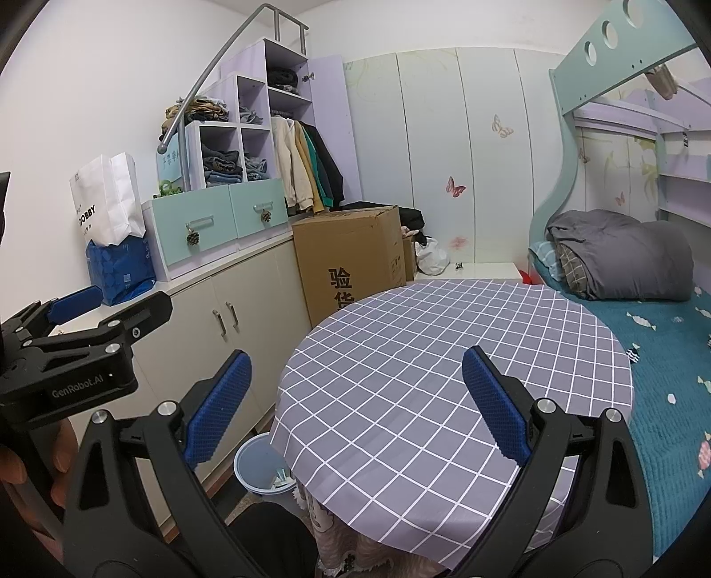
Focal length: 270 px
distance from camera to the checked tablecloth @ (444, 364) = 36 centimeters
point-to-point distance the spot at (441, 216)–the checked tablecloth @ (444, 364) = 146 centimeters
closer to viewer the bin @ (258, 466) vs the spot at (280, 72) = the bin @ (258, 466)
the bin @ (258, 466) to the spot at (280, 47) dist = 211 centimeters
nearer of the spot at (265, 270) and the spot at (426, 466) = the spot at (426, 466)
